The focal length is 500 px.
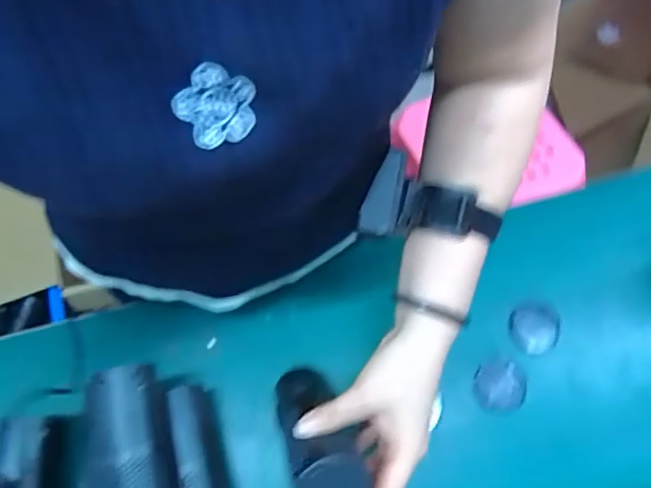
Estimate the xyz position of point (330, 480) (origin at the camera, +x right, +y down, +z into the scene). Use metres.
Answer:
(0.003, 0.158, 0.332)

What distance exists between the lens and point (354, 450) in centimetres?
33.7

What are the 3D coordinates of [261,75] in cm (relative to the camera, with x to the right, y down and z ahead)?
(-2.8, -7.4, 22.0)

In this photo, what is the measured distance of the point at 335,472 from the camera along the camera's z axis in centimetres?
33.3

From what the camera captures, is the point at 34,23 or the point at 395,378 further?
the point at 395,378

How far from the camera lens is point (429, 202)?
36.1cm

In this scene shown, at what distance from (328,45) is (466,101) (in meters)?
0.174

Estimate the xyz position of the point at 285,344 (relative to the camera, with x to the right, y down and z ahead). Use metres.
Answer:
(-0.042, 0.106, 0.531)

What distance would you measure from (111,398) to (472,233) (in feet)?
1.047

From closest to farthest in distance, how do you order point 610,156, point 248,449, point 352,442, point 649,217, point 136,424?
1. point 352,442
2. point 136,424
3. point 248,449
4. point 649,217
5. point 610,156

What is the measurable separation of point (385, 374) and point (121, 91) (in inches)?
9.73

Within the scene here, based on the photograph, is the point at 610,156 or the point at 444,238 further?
the point at 610,156

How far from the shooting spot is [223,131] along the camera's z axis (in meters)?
0.235

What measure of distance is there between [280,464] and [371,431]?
19.6 centimetres

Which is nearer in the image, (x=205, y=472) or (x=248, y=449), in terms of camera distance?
(x=205, y=472)

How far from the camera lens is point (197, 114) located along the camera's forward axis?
228 millimetres

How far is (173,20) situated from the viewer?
199 millimetres

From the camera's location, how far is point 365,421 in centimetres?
34.6

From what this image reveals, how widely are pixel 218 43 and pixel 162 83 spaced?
3.0 centimetres

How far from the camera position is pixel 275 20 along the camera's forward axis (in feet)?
0.676

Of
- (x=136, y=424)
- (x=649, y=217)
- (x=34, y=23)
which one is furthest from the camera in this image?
(x=649, y=217)

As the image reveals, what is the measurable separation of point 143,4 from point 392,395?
276mm

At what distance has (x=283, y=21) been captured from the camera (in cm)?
20.6
